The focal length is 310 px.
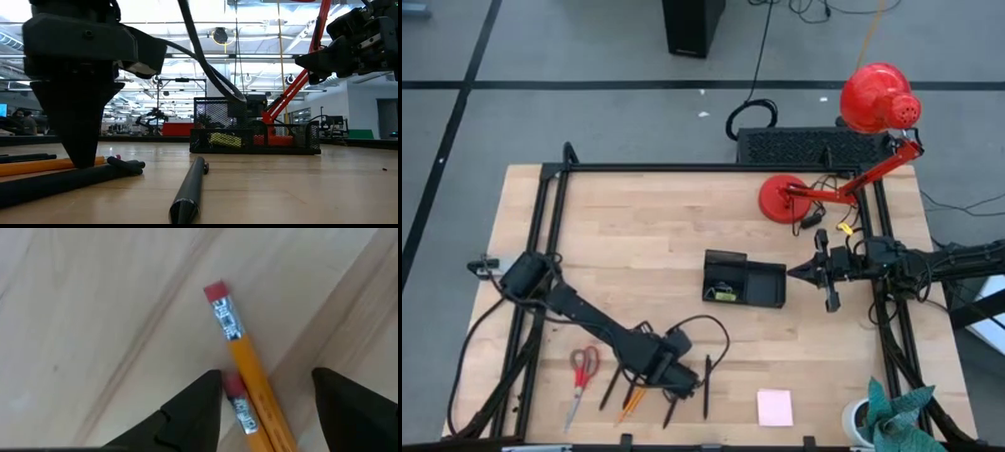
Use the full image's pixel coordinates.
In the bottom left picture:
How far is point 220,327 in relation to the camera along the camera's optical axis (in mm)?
104

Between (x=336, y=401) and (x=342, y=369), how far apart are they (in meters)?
0.023

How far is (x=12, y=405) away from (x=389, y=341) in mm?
141

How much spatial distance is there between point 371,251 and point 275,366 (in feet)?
0.162

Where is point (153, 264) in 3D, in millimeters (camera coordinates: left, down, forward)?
(15, -26, 105)

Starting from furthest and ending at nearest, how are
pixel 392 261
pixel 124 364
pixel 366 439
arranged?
pixel 124 364 → pixel 392 261 → pixel 366 439

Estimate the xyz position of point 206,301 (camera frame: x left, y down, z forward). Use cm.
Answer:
(-0.3, -1.3, 10.4)

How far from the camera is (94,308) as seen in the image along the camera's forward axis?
4.44 inches

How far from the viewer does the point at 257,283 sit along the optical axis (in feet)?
0.327

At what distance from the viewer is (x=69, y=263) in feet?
0.363

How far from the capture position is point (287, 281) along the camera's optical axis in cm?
9.8

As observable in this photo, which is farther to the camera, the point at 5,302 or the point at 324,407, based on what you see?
the point at 5,302

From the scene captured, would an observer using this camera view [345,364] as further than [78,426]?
No

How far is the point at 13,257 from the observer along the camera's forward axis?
0.374ft

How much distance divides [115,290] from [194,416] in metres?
0.058

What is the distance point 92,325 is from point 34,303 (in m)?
0.022

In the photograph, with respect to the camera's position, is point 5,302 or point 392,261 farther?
point 5,302

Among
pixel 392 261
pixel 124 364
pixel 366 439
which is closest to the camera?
pixel 366 439

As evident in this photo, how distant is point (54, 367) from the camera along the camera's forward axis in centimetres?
12.1

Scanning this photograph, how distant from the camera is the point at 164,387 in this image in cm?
11.5

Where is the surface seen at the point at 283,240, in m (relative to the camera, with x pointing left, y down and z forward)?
(-0.028, -0.032, 0.095)

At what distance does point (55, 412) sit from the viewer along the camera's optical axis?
0.413ft
